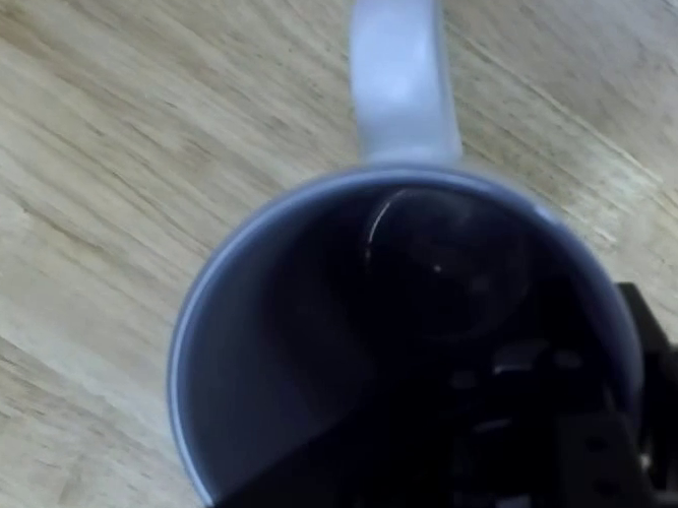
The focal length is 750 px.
Prompt: Can you tell me which is farther away, the spot at pixel (65, 373) or the spot at pixel (583, 100)?
Response: the spot at pixel (65, 373)

Prompt: Is the spot at pixel (471, 135) farther from the camera than the spot at pixel (38, 380), or is it the other way around?
Response: the spot at pixel (38, 380)

Prompt: How distant is the spot at pixel (119, 274) from the spot at pixel (500, 171)?
Response: roughly 15.4 cm

Prompt: Estimate the camera's range to the spot at pixel (119, 274).
Response: roughly 30.9 cm

Prompt: Quick one: depth of the spot at pixel (500, 171)?
Response: roughly 27.8 cm

Prompt: Straight-line distance, the spot at pixel (65, 373) to the spot at pixel (471, 135)?
Response: roughly 18.9 cm

Prompt: the spot at pixel (198, 456) further than 29 cm from cam
Response: nope

